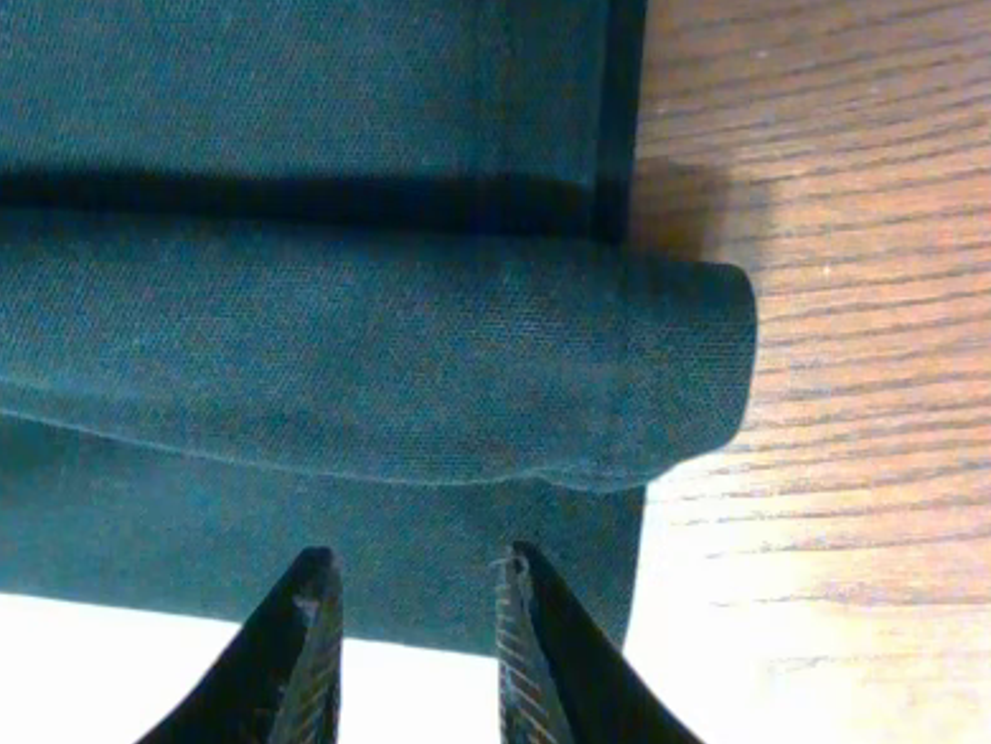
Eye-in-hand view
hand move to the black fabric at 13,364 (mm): left by 65, up by 8, forward by 43
